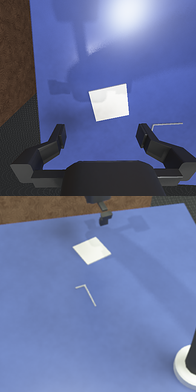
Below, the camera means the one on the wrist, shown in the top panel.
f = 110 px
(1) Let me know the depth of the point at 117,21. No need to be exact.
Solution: approx. 16 centimetres
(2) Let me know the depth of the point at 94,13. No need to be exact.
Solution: approx. 15 centimetres
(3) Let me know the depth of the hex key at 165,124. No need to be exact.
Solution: approx. 24 centimetres
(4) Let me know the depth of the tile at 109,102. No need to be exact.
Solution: approx. 21 centimetres
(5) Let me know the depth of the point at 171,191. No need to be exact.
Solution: approx. 185 centimetres
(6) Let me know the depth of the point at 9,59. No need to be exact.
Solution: approx. 46 centimetres
